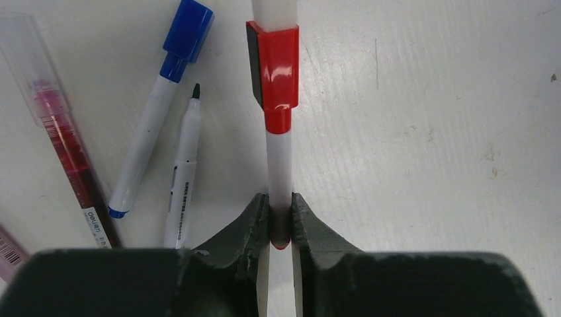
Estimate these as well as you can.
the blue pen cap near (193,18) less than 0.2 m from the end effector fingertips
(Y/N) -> Y
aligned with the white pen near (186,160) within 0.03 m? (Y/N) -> N
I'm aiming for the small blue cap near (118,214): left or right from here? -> left
